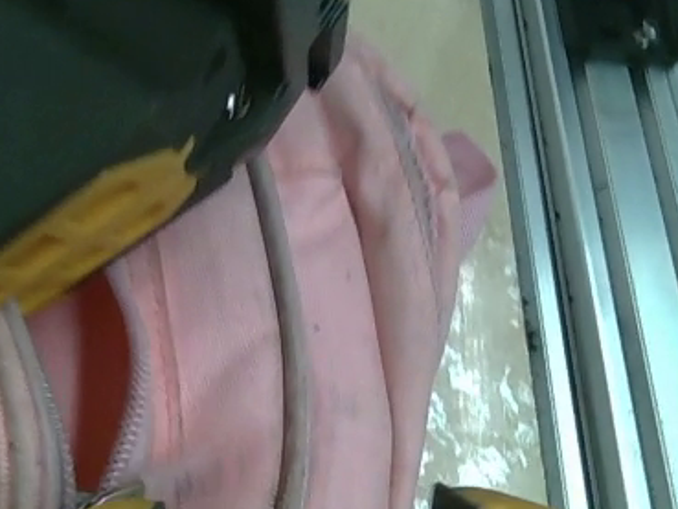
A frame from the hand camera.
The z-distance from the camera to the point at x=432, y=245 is 0.202 meters.
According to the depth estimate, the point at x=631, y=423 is 0.270 meters from the camera.
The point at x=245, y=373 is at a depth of 0.148 meters.
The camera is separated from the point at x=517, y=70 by 0.342 meters.
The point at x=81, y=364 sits 0.137 meters from the camera.
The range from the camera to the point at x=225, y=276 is 0.154 meters.
